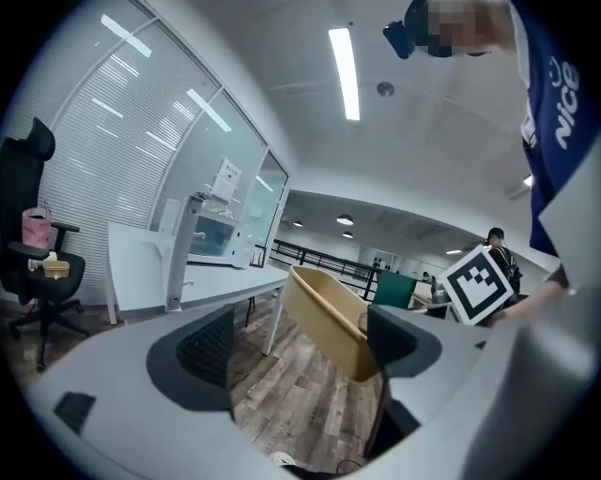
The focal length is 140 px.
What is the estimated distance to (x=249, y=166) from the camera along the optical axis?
1.78 metres

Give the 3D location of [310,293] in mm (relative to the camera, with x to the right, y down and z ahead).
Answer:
(8, 55, 139)

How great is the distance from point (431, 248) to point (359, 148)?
584.7 centimetres

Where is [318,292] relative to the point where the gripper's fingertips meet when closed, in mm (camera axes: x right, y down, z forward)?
(21, 40, 133)

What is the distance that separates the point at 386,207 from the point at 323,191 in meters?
1.23

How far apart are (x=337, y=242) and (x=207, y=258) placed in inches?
229.86

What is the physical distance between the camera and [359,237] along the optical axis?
6289 millimetres

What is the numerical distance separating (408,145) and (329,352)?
363.0 centimetres

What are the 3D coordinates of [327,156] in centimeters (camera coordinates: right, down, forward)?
(55.2, -186.4, 285.9)

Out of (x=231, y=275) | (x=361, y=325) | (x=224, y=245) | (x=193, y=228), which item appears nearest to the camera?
(x=361, y=325)

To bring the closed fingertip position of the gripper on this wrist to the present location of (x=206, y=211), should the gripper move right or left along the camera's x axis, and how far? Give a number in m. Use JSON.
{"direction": "left", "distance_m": 0.424}

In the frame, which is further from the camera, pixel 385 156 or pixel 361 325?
pixel 385 156

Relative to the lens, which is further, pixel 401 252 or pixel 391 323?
pixel 401 252

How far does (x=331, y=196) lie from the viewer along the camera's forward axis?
267.9 cm

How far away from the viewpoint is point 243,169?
1705 mm

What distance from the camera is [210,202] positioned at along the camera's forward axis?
1418 millimetres

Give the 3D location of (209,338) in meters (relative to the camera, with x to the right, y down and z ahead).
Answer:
(-0.061, 0.066, 0.073)

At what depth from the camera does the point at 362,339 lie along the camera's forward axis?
96 millimetres

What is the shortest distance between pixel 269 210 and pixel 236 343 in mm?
2208

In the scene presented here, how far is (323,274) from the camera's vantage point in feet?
0.80

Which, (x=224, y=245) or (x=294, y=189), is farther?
(x=294, y=189)

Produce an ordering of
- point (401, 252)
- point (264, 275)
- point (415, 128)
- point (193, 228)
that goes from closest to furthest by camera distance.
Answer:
point (193, 228), point (264, 275), point (415, 128), point (401, 252)

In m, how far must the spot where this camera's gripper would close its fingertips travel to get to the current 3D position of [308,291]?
0.03

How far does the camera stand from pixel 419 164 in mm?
2152

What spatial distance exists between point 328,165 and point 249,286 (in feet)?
9.77

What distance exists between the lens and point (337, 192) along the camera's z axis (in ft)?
8.62

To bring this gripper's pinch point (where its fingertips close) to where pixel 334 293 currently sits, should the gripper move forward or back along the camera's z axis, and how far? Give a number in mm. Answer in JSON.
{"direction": "forward", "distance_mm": 123}
